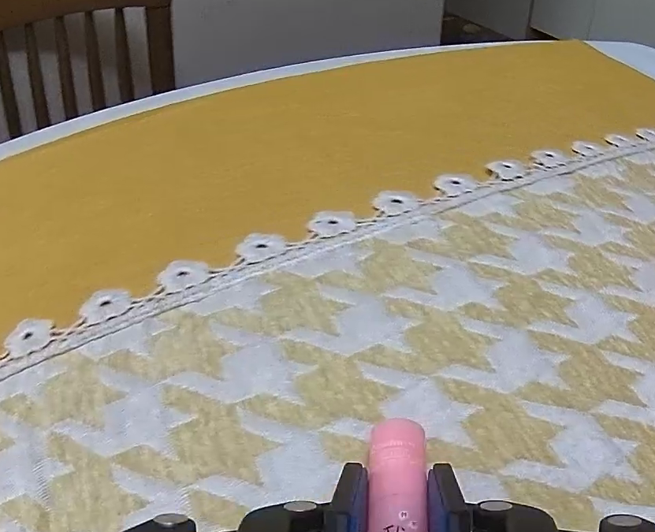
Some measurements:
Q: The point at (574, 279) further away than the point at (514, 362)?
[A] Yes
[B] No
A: A
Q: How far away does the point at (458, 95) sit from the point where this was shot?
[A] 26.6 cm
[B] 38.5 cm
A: B
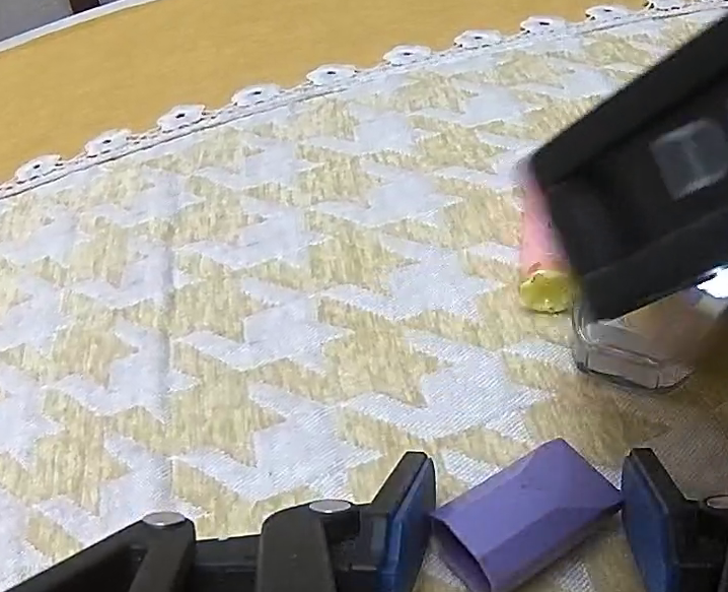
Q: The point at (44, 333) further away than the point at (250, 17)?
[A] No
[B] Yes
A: A
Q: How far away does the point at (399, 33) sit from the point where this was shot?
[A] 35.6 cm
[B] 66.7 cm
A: A
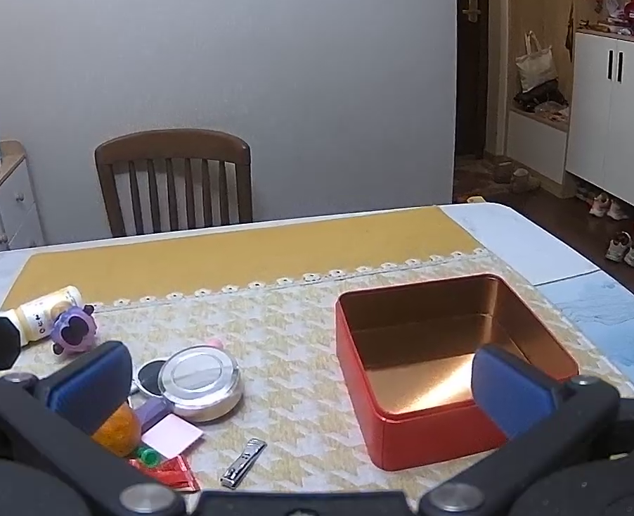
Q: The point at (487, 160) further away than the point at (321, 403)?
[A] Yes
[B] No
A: A
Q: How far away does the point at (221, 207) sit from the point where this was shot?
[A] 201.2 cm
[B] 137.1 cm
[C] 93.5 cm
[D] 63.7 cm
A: B
